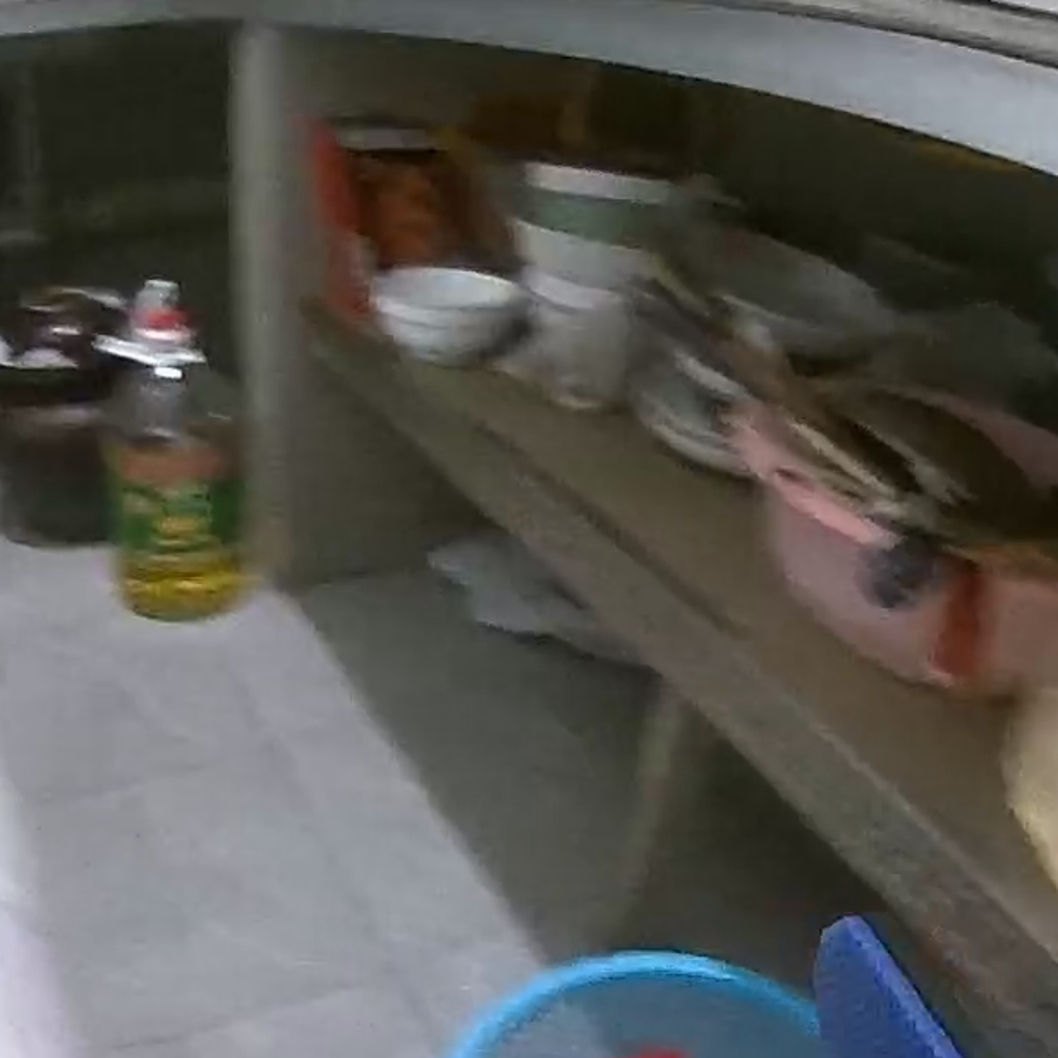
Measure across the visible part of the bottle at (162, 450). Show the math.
True span ≈ 14.2 cm
Edge pixels: (107, 453), (237, 446)
Span in the image = sqrt((237 - 107)^2 + (453 - 446)^2) = 130 px
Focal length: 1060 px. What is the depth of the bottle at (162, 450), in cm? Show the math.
Depth = focal length * true span / span in the image = 1060 * 14.2 / 130 = 115.8 cm
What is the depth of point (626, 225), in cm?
79.1
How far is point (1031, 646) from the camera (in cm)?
43.7
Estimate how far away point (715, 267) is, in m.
0.67
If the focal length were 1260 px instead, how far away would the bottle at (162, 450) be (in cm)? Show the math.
Depth = focal length * true span / span in the image = 1260 * 14.2 / 130 = 137.6 cm
